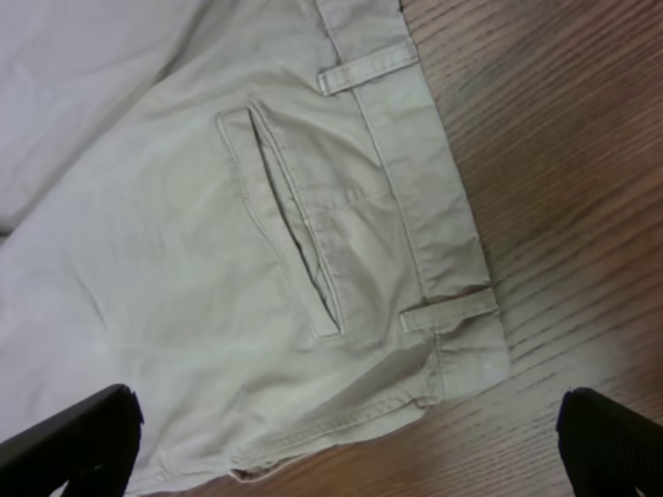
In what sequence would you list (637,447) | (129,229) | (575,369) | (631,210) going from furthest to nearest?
(129,229) → (575,369) → (631,210) → (637,447)

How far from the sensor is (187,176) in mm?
278

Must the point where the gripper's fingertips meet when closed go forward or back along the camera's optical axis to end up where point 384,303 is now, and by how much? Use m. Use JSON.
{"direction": "forward", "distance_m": 0.168}

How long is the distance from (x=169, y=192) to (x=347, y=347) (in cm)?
14.5

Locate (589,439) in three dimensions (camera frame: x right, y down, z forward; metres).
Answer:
(0.049, 0.036, 0.082)

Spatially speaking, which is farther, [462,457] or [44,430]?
[462,457]

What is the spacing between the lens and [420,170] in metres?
0.253

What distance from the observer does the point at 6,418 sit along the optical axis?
14.30 inches

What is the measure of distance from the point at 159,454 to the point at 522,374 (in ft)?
0.833

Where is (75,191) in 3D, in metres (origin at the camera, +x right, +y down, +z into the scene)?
(-0.166, -0.037, 0.295)

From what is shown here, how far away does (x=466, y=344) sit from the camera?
9.54 inches

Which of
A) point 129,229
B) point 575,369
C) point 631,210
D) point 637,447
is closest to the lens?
point 637,447

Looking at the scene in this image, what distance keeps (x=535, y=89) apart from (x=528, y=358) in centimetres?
15.5

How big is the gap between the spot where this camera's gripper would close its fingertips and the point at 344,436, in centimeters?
18.7

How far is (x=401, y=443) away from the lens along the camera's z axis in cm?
30.5

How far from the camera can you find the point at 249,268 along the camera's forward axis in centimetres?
27.1

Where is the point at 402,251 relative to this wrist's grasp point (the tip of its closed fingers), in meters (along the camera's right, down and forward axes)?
(0.039, -0.032, 0.167)

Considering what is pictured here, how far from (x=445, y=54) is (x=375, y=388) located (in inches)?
7.54

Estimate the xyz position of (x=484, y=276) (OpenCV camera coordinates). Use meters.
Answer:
(0.086, 0.016, 0.250)

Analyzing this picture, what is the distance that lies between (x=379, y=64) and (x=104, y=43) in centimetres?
17.7

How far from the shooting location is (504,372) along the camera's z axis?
240mm

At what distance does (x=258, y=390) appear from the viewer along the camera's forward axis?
28.9 centimetres

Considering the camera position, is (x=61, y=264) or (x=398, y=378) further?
(x=61, y=264)

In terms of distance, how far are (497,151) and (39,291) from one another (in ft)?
1.044

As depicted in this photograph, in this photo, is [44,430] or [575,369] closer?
[44,430]

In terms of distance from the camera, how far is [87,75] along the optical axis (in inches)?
11.60

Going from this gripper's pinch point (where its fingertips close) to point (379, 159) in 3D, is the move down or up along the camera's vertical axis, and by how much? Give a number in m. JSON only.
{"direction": "up", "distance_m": 0.086}
